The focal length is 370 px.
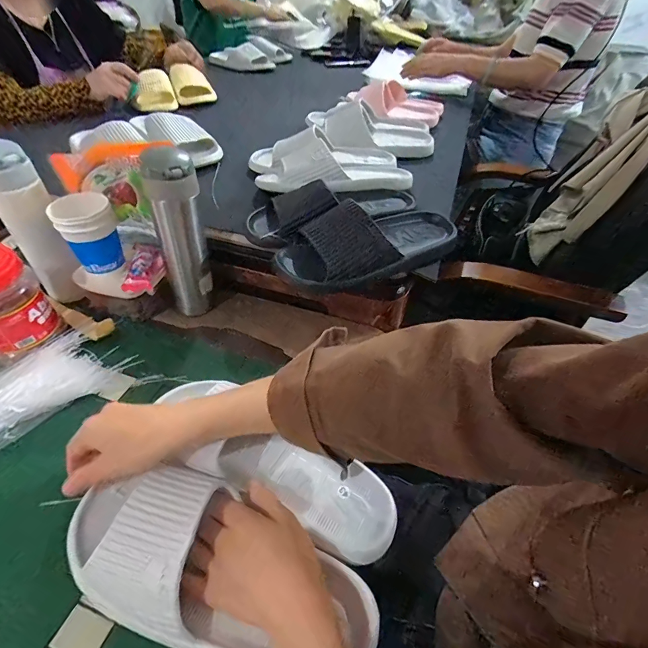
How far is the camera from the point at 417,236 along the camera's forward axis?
54.0 cm

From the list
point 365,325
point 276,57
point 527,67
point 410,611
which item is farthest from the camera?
point 276,57

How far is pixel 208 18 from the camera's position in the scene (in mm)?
1780

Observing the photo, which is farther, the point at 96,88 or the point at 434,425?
the point at 96,88

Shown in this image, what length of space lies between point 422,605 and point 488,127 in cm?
133.2

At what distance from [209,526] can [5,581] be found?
225mm

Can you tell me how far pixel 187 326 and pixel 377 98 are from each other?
737 mm

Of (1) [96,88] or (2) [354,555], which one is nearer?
(2) [354,555]

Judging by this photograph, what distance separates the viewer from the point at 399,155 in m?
0.791

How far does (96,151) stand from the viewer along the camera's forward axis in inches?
19.22

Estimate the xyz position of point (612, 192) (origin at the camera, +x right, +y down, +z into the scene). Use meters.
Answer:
(0.569, -0.259, 0.731)

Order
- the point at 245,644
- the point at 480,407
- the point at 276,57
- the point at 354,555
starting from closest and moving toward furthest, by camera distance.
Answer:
the point at 480,407 → the point at 245,644 → the point at 354,555 → the point at 276,57

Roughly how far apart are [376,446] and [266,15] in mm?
1814

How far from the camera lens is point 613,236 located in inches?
30.73

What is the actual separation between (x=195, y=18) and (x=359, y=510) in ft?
7.785

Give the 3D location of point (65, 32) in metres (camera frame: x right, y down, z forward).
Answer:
(-0.708, -0.801, 1.018)

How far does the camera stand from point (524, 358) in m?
0.241

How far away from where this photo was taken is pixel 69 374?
0.461 meters

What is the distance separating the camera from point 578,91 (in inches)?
52.60

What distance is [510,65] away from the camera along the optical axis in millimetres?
1101

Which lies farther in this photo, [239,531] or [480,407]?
[239,531]

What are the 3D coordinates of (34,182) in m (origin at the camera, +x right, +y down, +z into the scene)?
(-0.378, -0.185, 0.485)

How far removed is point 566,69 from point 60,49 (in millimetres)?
1423
